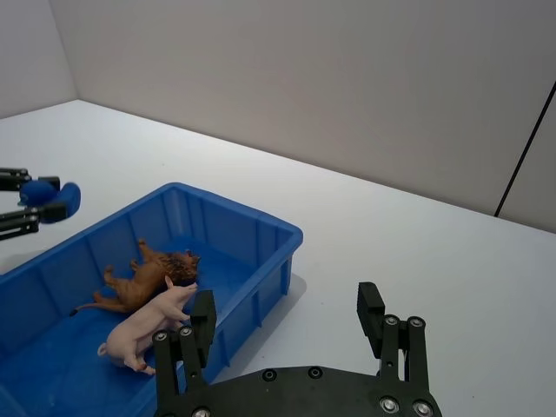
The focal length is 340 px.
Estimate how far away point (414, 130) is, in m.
0.48
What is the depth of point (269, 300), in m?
0.32
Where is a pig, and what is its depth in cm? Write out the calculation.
Position in the image: (126, 343)
Opposite edges: (123, 365), (173, 285)
Size in pixels = √((173 − 123)² + (365 − 285)²) = 94 px
Actual size ≈ 8.1 cm
Depth = focal length × actual size / size in pixels = 340 × 8.1 / 94 = 29.3 cm
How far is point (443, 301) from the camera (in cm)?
34.7
